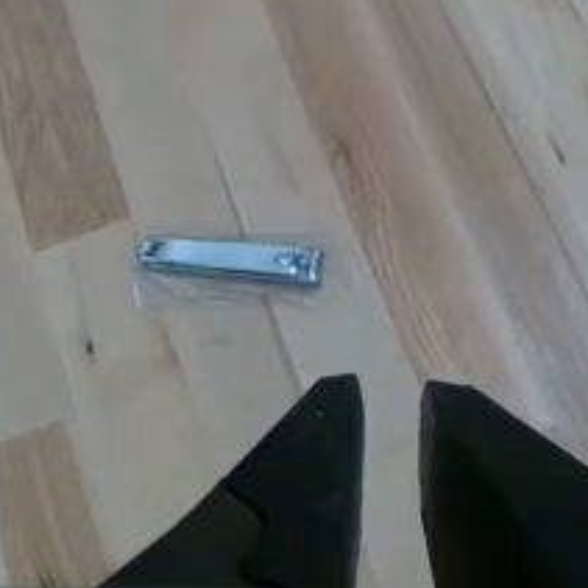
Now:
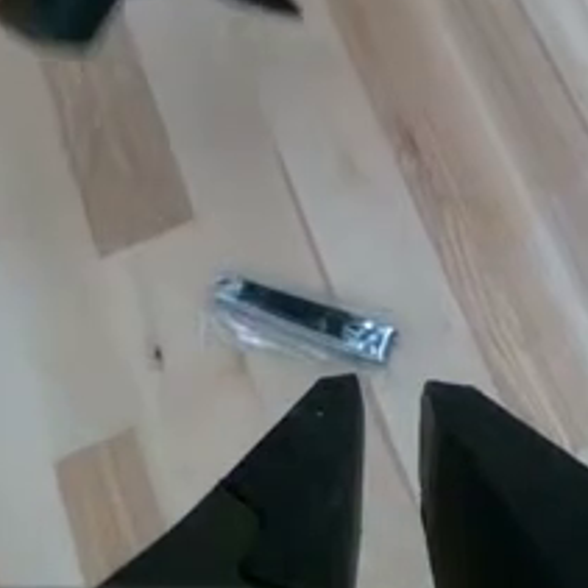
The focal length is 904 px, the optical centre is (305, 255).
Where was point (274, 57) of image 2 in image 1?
[214, 61]
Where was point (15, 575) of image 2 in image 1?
out of view
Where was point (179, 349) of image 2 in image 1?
[111, 342]
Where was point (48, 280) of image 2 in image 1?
out of view
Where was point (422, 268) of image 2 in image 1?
[351, 270]
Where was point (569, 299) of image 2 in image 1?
[490, 303]
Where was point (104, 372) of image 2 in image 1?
[34, 364]
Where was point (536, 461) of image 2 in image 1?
on the gripper
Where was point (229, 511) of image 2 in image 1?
on the gripper
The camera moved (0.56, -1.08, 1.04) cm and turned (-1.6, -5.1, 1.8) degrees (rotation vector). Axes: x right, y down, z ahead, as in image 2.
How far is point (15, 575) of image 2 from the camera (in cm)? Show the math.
Same point in image 1: out of view, so can't triangulate
Depth ≈ 35.8 cm
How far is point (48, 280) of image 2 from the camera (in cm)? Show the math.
Same point in image 1: out of view, so can't triangulate
Depth ≈ 39.1 cm
